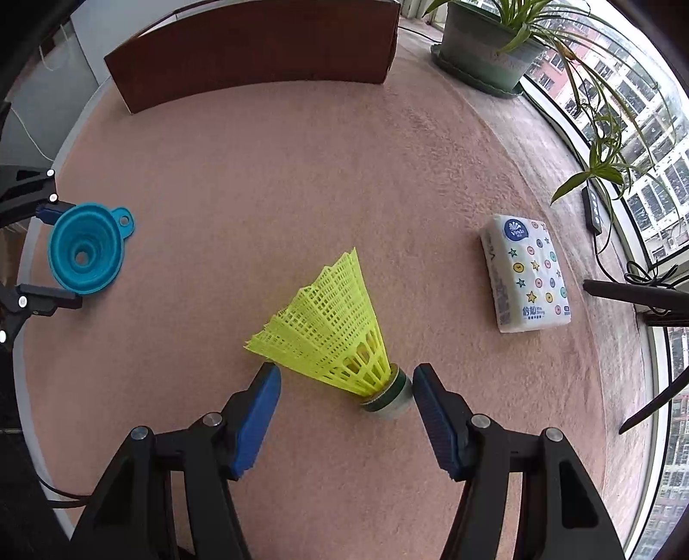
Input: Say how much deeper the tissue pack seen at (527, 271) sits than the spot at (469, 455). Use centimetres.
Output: about 7.0 cm
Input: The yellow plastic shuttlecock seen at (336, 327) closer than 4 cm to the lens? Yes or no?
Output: no
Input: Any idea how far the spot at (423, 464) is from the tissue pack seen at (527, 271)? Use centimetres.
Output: about 12.8 cm
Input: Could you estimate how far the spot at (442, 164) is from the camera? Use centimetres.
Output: about 18.4 cm
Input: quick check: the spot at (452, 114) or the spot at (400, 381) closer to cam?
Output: the spot at (400, 381)
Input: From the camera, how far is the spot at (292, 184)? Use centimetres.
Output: about 16.6 cm
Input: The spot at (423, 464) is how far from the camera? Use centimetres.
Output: about 12.6 cm
